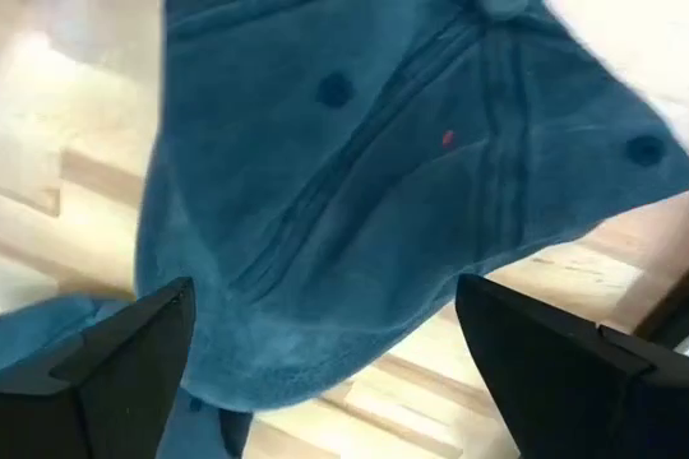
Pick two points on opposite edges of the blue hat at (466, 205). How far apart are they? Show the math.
Real size ≈ 20.0 cm
Endpoints: (143, 205), (642, 205)
Size in pixels = 642 - 143 = 499 px
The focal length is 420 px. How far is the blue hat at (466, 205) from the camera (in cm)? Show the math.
Distance = focal length · real size / size in pixels = 420 · 20.0 / 499 = 16.8 cm
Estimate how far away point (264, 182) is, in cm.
16.8
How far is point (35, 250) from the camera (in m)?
0.253
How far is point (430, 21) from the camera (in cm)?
14.7
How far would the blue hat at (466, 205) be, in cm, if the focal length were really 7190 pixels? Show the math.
Distance = focal length · real size / size in pixels = 7190 · 20.0 / 499 = 288.2 cm
